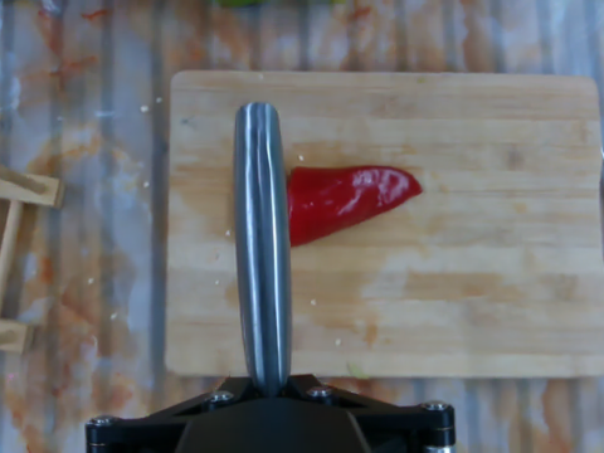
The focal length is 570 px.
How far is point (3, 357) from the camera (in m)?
0.437
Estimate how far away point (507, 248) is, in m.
0.438
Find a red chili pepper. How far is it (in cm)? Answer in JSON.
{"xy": [339, 196], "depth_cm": 42.2}
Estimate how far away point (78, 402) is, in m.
0.434
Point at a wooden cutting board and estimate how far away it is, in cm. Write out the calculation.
Location: (453, 290)
Edge pixels: (388, 376), (391, 75)
Size in pixels = √((391 - 388)² + (376 - 75)²) = 301 px
Actual size ≈ 23.4 cm
Distance = focal length · actual size / size in pixels = 570 · 23.4 / 301 = 44.3 cm
